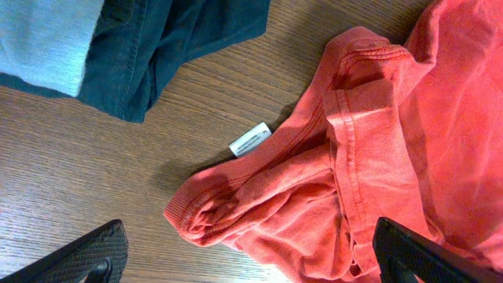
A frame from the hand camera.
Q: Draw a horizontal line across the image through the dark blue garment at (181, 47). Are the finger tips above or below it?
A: below
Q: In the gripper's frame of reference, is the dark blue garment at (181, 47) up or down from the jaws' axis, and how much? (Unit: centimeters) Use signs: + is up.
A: 5.6
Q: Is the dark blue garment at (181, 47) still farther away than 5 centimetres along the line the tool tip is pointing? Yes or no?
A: yes
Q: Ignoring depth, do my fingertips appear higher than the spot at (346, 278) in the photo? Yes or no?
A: yes
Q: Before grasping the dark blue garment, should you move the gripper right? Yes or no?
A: no
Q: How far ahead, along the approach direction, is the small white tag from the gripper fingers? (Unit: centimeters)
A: 10.9
